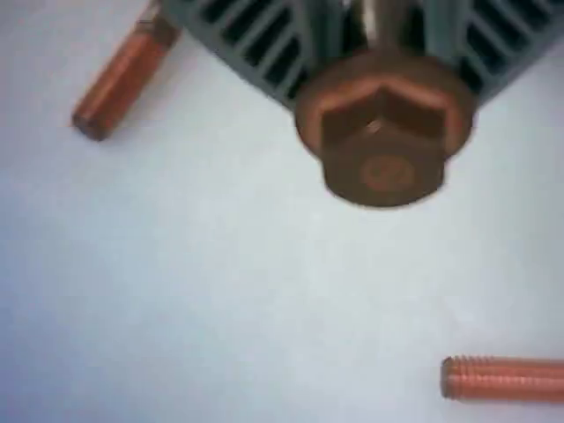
Question: How far back from the lens is the point at <135, 110>? Use inches. Answer in JSON.
Answer: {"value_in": 7.7}

Question: Can you measure the point at <98, 129> to the point at <135, 110>? Use inches. Answer in JSON.
Answer: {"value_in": 0.8}

Question: Need depth of the point at <98, 129> from the camera. Use inches. Answer in JSON.
Answer: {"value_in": 7.2}

Question: I'd like the distance from the camera to the point at <115, 97>. Use inches. Answer in JSON.
Answer: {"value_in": 7.0}

